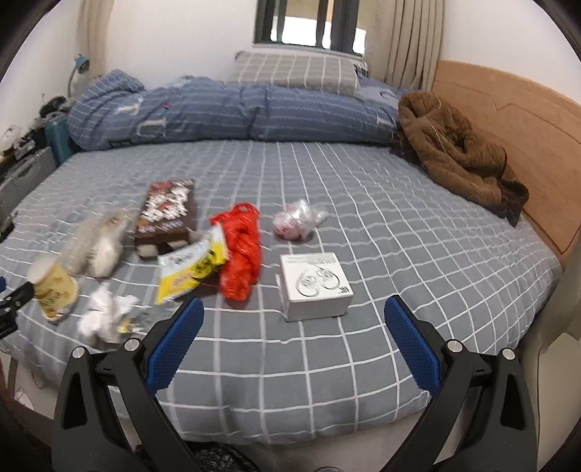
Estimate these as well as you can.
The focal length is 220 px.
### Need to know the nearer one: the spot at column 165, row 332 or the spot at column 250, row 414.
the spot at column 165, row 332

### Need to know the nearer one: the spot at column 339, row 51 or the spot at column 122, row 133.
the spot at column 122, row 133

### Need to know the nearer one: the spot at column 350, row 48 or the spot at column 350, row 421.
the spot at column 350, row 421

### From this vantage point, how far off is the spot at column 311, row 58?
approx. 33.6 inches

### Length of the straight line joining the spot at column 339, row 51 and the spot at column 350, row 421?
approx. 61.7 inches

